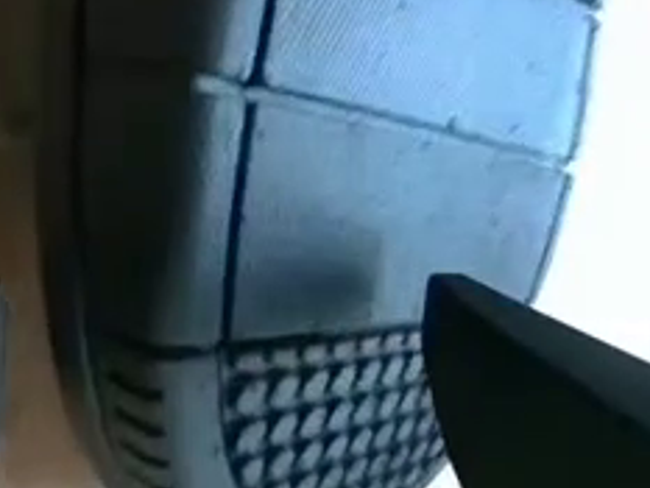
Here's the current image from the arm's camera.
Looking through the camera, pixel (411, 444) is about 5 in away.
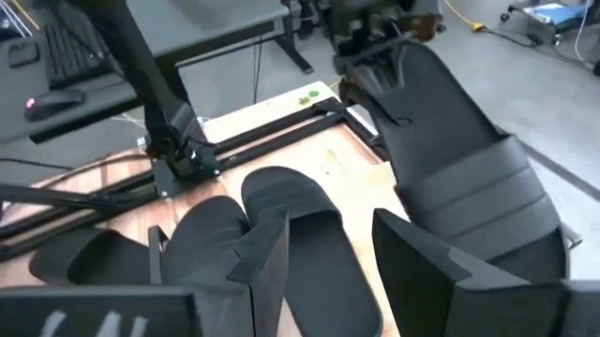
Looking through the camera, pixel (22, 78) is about 32 in away.
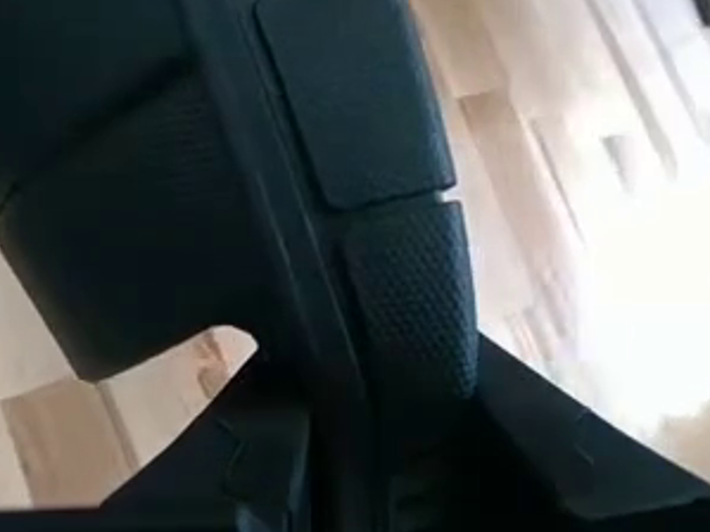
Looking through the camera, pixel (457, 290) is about 3 in away.
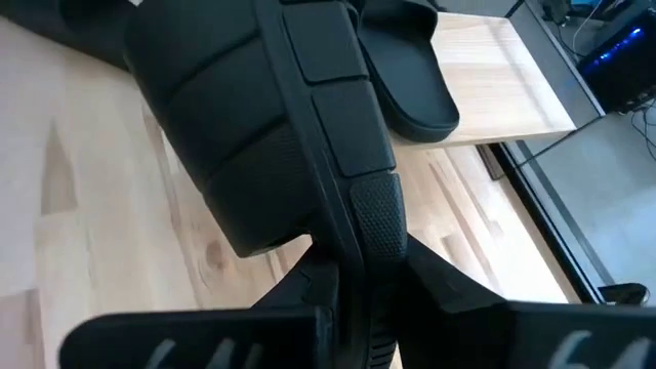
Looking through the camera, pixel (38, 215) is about 13 in away.
